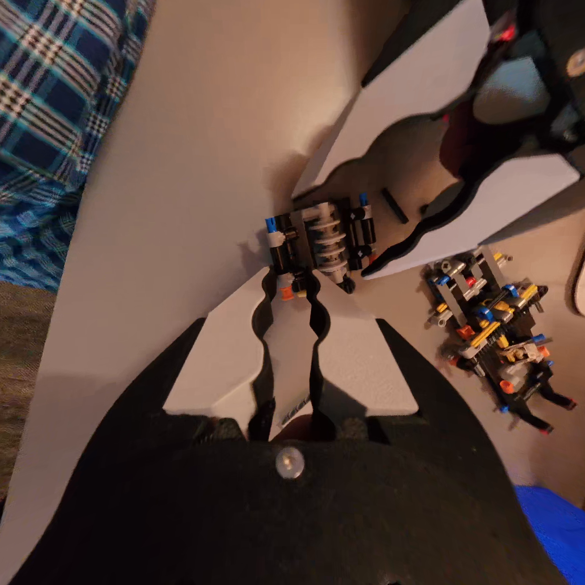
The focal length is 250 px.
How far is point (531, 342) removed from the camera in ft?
0.702

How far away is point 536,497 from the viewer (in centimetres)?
25.4

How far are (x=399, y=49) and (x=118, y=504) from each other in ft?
0.512

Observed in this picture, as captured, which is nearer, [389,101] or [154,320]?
[389,101]

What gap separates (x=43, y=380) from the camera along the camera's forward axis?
145mm

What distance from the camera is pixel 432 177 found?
188 mm

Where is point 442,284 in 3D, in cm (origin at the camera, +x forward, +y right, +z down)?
(18.6, 11.4, -0.6)

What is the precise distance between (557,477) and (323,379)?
0.419 metres

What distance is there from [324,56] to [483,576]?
226 mm

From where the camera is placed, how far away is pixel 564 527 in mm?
215

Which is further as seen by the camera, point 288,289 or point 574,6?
point 288,289

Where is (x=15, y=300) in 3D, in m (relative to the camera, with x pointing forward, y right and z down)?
(0.740, -0.834, 0.025)

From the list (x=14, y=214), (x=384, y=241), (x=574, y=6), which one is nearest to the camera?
(x=574, y=6)

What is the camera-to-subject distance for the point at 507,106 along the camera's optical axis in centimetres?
10.6

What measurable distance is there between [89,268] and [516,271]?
0.332 meters

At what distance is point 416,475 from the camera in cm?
4.8

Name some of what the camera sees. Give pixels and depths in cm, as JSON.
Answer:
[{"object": "blue bin", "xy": [563, 538], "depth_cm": 20.1}, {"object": "module", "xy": [322, 240], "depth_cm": 14.3}]

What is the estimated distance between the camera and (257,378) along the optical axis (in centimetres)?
7.1
